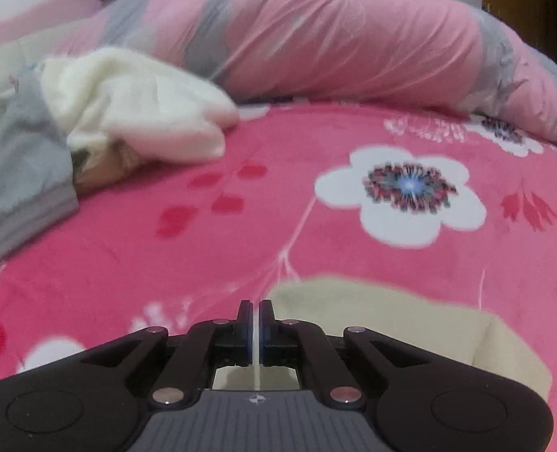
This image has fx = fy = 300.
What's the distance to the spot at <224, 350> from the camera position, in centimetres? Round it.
8 cm

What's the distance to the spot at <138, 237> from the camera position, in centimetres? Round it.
34 cm

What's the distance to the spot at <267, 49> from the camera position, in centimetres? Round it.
56 cm

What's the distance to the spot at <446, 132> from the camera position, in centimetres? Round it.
53 cm

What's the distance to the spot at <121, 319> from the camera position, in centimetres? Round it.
24 cm

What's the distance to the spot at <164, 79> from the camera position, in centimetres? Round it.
50 cm

